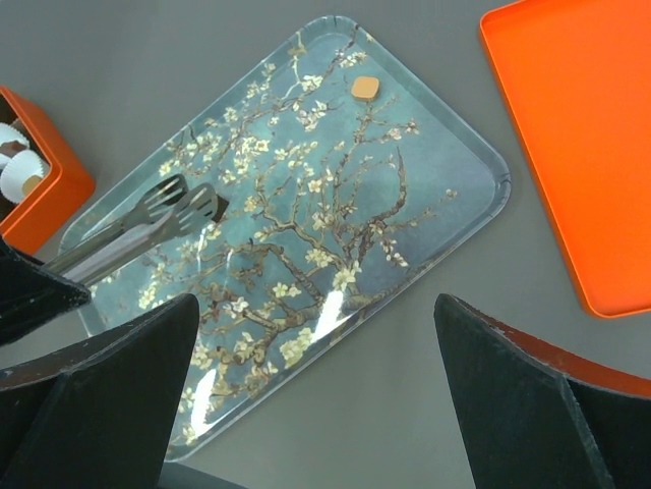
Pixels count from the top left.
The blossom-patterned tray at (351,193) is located 272 mm from the end effector's fingertips.
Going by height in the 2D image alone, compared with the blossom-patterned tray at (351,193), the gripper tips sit lower.
